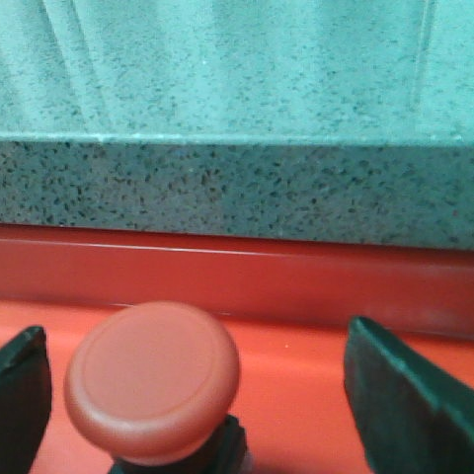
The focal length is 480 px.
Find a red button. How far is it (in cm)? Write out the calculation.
Pixel: (151, 382)
Opposite edges: (114, 455), (188, 306)
Span in pixels = √((188 - 114)² + (455 - 306)²) = 166 px
Real span ≈ 3.7 cm
Depth = focal length × real span / span in pixels = 480 × 3.7 / 166 = 10.7 cm
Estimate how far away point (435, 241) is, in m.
0.158
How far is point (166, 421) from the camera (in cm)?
9.6
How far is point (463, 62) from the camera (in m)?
0.187
